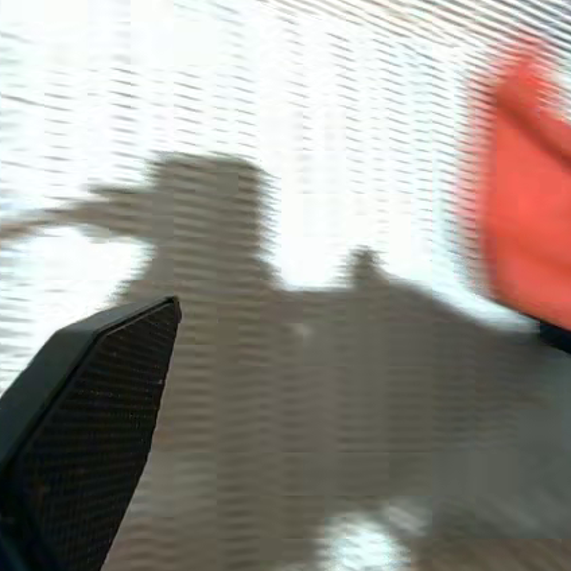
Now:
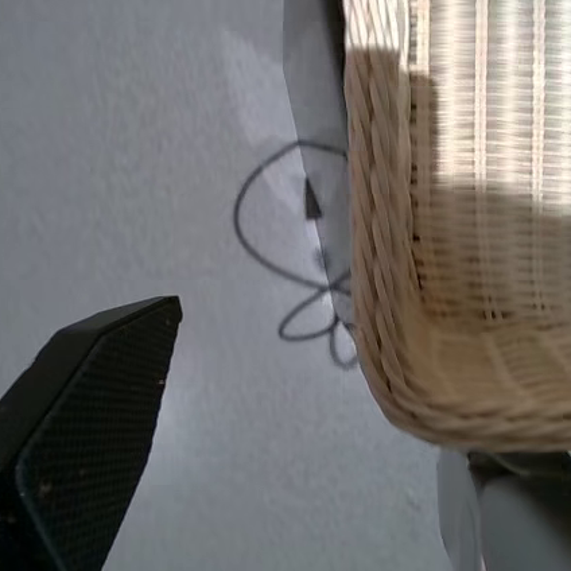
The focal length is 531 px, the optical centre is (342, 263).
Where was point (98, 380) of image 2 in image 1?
on the gripper
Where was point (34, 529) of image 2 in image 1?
on the gripper
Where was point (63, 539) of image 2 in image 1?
on the gripper
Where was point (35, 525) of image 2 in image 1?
on the gripper
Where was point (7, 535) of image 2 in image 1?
on the gripper
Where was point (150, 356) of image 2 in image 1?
on the gripper
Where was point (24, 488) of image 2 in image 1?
on the gripper
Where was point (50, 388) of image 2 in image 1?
on the gripper
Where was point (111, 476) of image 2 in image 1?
on the gripper
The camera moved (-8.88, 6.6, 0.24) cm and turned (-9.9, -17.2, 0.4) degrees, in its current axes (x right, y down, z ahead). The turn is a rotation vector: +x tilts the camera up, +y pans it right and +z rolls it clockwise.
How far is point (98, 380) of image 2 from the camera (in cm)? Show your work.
Same point in image 1: it moves with the camera, so can't triangulate
Depth by eye ≈ 8.1 cm
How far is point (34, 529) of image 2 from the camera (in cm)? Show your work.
Same point in image 1: it moves with the camera, so can't triangulate
Depth by eye ≈ 6.4 cm
